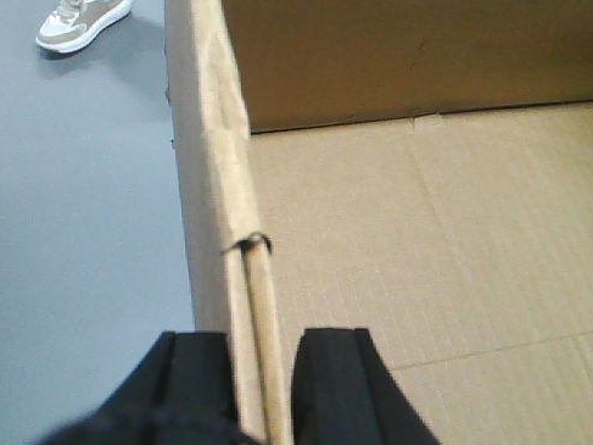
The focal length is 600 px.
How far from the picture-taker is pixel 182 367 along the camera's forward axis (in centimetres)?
10.1

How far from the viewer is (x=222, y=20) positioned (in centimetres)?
12.9

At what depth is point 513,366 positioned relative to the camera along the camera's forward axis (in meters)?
0.318

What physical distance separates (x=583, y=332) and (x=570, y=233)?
6.1cm

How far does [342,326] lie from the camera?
0.308m

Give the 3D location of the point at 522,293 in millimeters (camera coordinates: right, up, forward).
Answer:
(122, -38, 339)

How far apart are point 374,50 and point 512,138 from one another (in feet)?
0.389

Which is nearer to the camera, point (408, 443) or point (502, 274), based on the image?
point (408, 443)

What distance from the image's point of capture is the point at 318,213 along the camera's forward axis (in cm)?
33.6

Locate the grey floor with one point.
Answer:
[14,298]

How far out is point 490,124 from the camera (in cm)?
38.0

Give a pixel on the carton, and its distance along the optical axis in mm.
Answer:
(463, 237), 349 mm

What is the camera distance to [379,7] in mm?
282

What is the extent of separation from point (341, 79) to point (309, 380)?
0.832 feet

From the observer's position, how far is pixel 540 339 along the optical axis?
0.328 meters

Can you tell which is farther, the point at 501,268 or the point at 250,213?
the point at 501,268

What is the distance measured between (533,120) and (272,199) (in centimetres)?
18.0

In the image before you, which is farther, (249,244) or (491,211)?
(491,211)

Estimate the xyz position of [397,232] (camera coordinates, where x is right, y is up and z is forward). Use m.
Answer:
(0.056, -0.005, 0.342)
